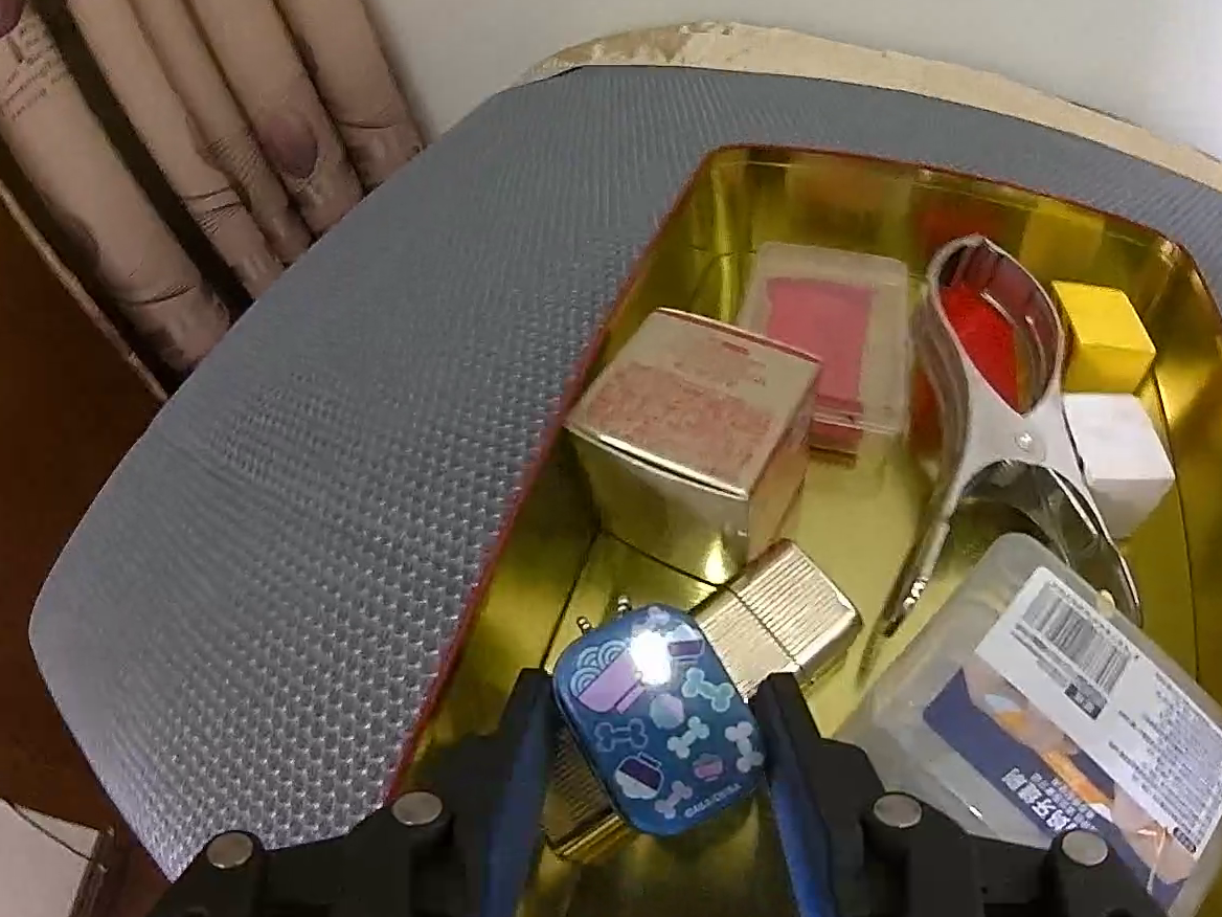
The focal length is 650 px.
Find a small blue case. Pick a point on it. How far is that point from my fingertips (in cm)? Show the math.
Where the fingertips would meet: pixel (650, 678), depth ≈ 13.1 cm
Small blue case: pixel (659, 724), depth ≈ 10.5 cm
Forward = object depth - fingertip depth = 10.5 - 13.1 = -2.6 cm
Right of the fingertips ≈ 0.2 cm
Down from the fingertips ≈ 0.2 cm
Straight-line distance = √(forward² + right² + down²) = √((-2.6)² + 0.2² + 0.2²) = 2.6 cm
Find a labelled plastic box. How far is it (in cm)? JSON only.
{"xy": [1061, 735], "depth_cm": 9.9}
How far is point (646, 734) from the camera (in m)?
0.105
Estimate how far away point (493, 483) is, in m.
0.199
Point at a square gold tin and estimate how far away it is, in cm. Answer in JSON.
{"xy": [700, 431], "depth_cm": 14.2}
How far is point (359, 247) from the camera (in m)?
0.303
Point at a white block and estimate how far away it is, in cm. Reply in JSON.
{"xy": [1118, 452], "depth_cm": 13.9}
